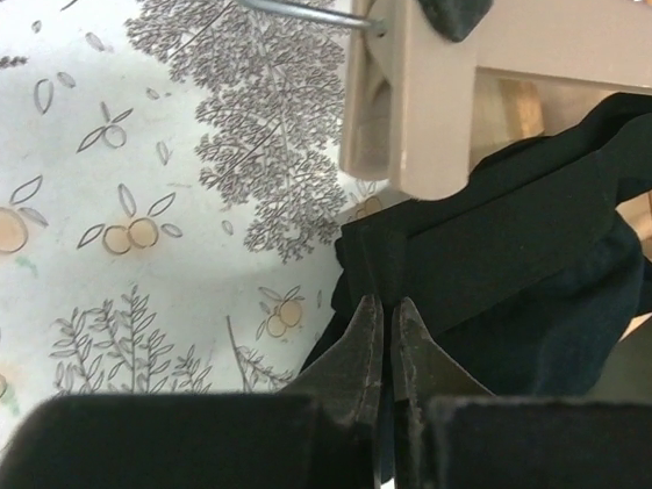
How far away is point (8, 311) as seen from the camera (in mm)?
152

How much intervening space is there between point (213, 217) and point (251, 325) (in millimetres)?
42

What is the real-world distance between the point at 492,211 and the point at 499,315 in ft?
0.14

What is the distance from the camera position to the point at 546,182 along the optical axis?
0.613 ft

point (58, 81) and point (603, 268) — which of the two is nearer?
point (58, 81)

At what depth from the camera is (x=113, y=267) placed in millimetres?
167

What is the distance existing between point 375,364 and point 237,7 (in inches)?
6.09

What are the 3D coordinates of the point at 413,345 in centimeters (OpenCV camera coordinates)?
(1.8, 2.1, 10.2)

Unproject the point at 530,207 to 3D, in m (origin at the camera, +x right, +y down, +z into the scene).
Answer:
(0.078, -0.014, 0.185)

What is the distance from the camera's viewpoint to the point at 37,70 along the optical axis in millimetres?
159

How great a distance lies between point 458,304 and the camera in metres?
0.17

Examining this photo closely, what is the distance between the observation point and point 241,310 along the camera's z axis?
18.9cm

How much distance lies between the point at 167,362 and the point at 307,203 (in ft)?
0.26

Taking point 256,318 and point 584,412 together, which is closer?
point 584,412

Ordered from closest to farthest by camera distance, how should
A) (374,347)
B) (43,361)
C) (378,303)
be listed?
(374,347) → (378,303) → (43,361)

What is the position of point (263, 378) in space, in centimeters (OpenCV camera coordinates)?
(-2.3, 5.0, 19.2)

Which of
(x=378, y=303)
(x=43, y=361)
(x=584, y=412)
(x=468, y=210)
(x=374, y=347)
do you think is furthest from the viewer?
(x=468, y=210)

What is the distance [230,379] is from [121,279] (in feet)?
0.17

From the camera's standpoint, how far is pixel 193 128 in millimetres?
182

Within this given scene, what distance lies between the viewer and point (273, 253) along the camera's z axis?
0.20 metres

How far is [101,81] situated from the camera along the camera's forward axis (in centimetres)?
16.8

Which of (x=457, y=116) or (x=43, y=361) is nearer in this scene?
(x=457, y=116)

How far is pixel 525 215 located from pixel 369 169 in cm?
9.5
